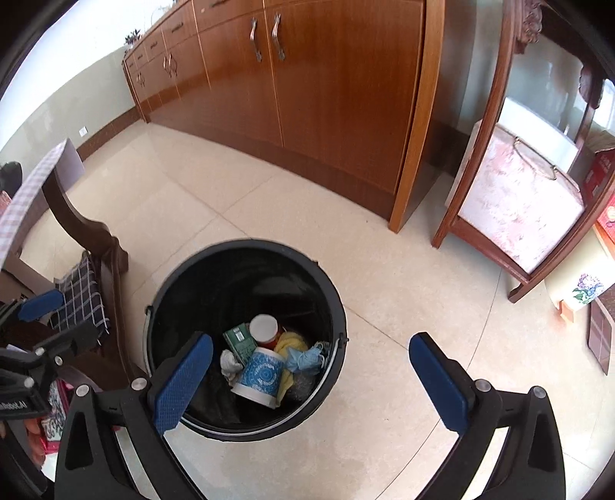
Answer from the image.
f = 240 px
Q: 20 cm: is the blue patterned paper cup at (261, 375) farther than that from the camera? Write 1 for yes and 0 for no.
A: 1
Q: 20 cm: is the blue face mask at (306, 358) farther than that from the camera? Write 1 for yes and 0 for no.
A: 1
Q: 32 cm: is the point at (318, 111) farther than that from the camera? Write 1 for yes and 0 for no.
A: 1
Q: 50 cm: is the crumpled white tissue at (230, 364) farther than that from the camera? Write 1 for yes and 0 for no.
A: 0
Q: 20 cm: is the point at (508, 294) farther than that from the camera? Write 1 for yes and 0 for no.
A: 1
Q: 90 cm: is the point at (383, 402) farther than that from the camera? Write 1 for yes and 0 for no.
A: 0
